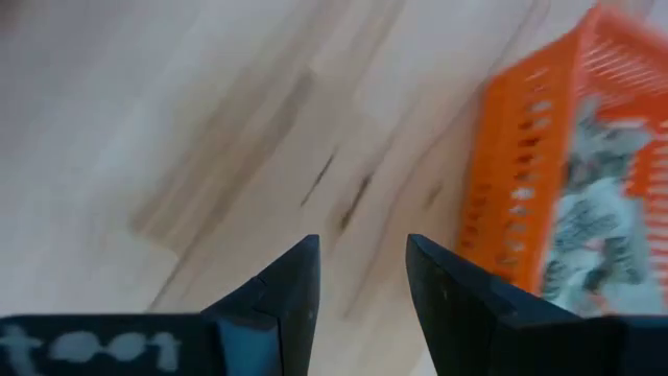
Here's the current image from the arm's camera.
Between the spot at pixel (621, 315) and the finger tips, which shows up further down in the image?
the spot at pixel (621, 315)

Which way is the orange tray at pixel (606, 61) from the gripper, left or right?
right

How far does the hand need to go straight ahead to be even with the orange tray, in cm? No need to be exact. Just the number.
6

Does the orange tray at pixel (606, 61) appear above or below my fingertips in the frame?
above

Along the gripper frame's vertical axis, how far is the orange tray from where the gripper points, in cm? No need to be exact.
up 6

